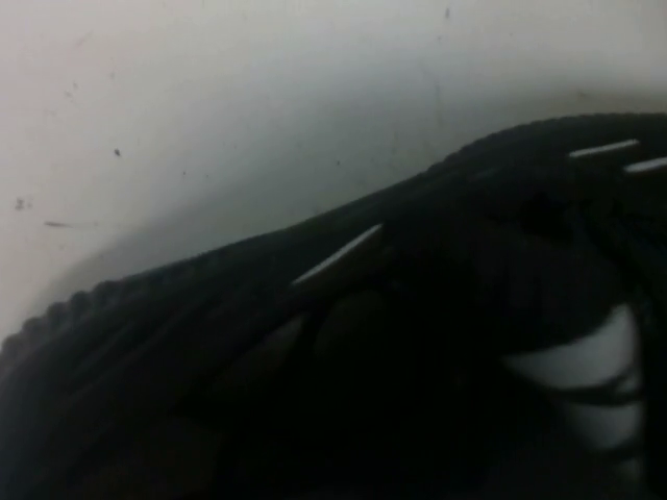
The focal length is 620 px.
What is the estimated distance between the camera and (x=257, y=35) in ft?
0.66

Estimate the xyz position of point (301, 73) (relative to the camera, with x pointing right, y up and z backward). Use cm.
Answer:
(-0.7, 5.9, -20.1)

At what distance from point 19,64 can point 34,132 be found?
0.02 m

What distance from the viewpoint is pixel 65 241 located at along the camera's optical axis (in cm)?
18.7

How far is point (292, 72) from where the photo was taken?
20.1 cm

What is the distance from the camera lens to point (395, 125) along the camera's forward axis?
0.667 ft

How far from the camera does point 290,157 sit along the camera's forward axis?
0.651 feet

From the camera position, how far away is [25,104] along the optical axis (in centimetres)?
18.9

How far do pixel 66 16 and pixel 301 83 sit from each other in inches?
2.93

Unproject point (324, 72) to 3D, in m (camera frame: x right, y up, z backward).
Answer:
(0.000, 0.060, -0.202)

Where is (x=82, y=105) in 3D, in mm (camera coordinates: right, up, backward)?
(-73, 46, -192)

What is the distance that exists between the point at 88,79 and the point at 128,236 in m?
0.05

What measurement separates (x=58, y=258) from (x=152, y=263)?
27 millimetres

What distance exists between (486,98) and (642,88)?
55mm

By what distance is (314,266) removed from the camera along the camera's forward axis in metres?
0.15

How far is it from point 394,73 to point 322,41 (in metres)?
0.03

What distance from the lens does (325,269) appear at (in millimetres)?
151

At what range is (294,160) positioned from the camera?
198 millimetres
